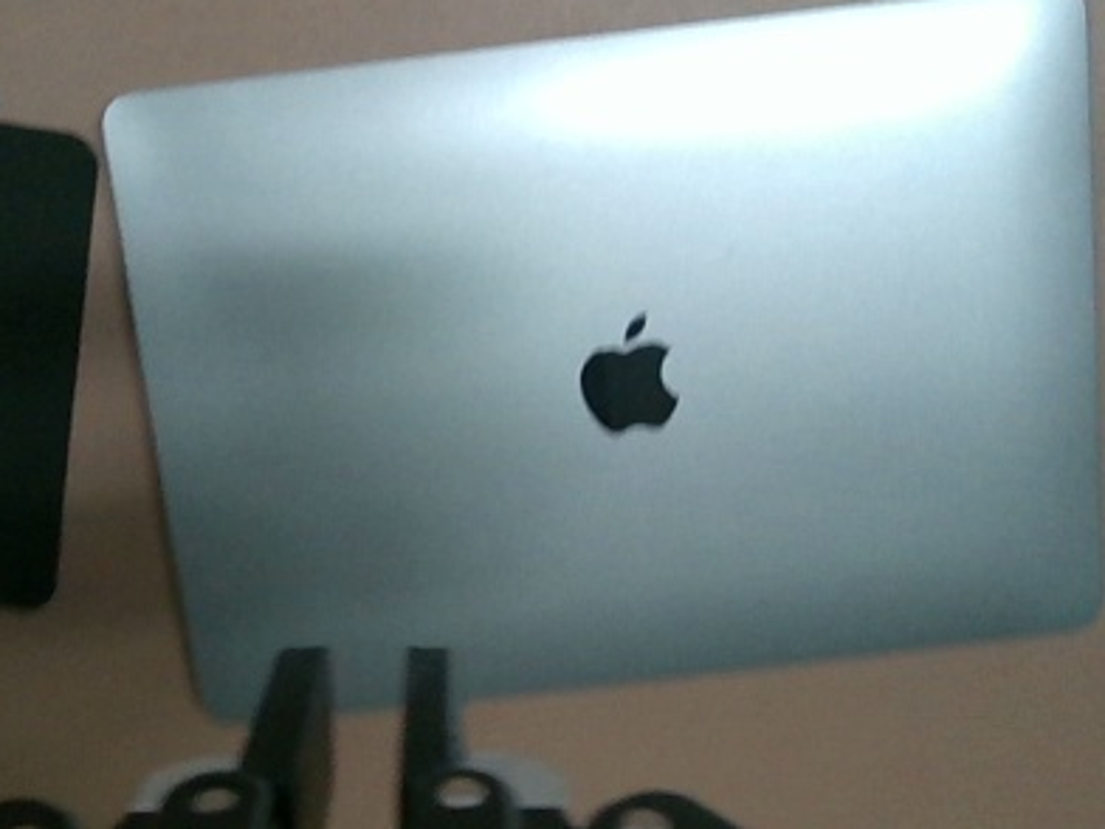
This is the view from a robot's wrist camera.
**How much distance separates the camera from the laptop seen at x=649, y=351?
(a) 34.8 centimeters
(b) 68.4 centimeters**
a

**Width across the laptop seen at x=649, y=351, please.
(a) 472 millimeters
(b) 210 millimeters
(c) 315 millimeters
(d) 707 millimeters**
b

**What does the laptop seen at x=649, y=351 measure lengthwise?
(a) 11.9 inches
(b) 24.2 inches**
a

